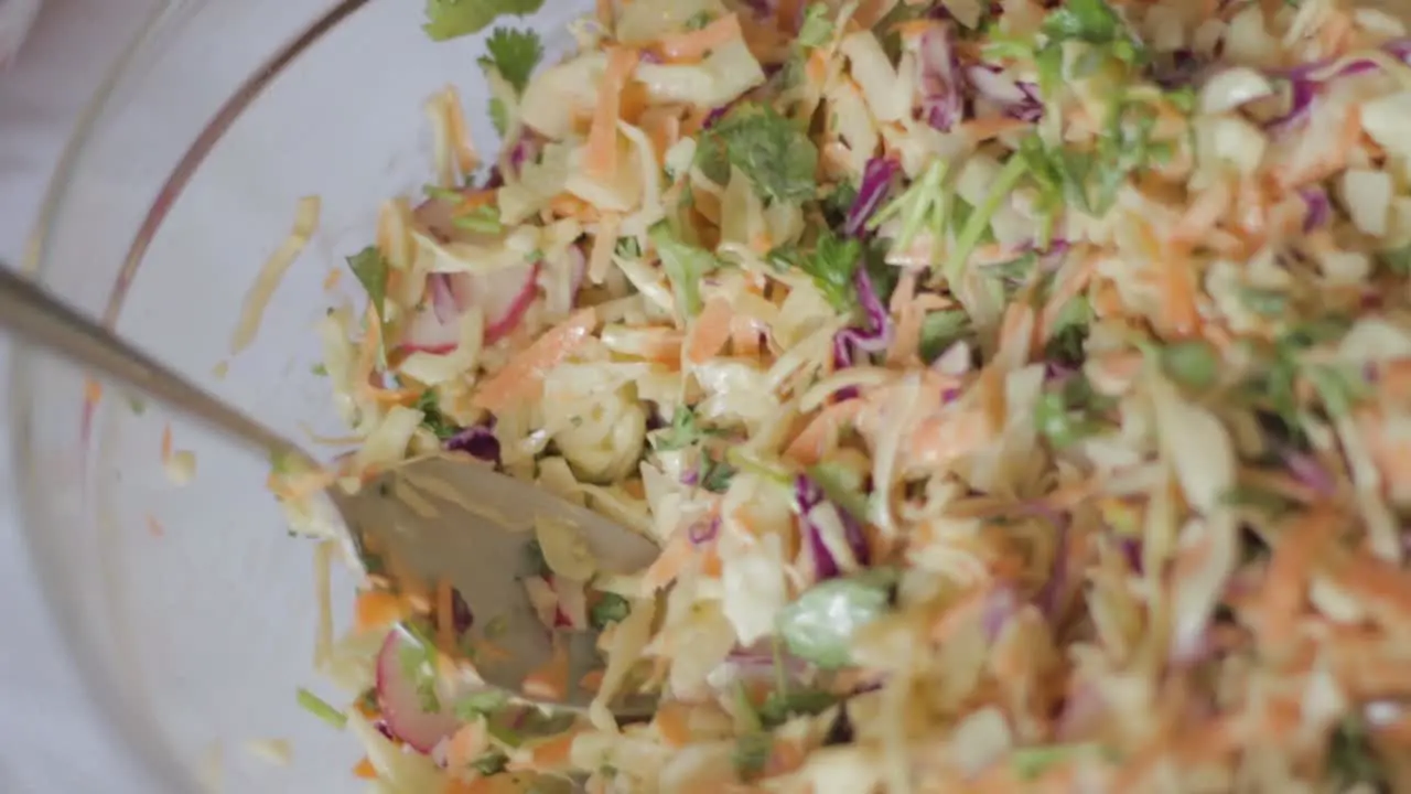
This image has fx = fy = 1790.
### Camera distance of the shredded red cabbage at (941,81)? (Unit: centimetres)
33.8

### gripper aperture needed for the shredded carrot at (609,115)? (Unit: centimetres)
0.5

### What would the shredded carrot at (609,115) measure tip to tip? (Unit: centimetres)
2.7

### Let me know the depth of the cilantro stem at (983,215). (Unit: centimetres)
32.9

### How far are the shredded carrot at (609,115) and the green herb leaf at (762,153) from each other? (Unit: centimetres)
3.4

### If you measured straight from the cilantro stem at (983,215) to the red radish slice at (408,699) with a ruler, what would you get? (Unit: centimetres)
14.5

